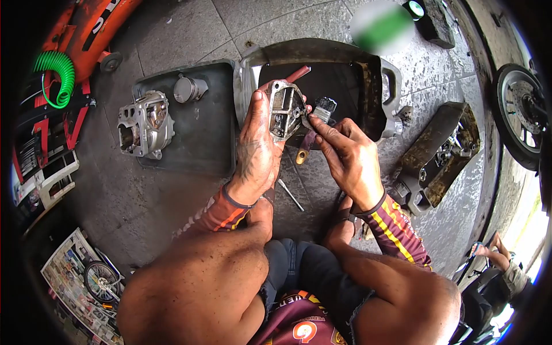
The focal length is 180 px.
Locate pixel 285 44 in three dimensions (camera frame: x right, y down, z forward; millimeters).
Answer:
(1, -231, 262)

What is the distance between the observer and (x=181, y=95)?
0.341 meters

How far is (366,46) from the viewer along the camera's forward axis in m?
0.316

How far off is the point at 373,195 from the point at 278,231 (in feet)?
1.134

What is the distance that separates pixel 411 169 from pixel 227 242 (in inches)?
16.05

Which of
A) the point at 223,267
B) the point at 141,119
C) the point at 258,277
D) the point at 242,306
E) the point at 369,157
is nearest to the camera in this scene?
the point at 242,306

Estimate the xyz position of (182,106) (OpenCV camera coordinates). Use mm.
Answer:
(-271, -171, 391)

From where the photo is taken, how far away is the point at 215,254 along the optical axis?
0.523ft

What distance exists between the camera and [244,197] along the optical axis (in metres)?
0.225

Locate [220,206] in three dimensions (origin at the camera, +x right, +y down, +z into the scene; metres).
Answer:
(-0.090, 0.049, 0.234)

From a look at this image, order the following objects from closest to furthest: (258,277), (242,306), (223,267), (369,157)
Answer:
1. (242,306)
2. (223,267)
3. (258,277)
4. (369,157)

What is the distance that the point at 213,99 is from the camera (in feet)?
1.242

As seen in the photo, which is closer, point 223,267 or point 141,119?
point 223,267

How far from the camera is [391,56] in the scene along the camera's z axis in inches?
12.34

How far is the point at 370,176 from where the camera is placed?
0.223 m

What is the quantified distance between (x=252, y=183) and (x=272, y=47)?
0.249 metres

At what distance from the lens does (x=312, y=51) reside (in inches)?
11.55

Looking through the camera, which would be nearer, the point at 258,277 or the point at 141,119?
the point at 258,277

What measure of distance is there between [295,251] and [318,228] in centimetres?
15.4

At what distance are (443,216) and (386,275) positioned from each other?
0.569 metres

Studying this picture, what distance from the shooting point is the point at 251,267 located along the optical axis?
17.1 cm

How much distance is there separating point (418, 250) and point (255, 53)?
478 mm
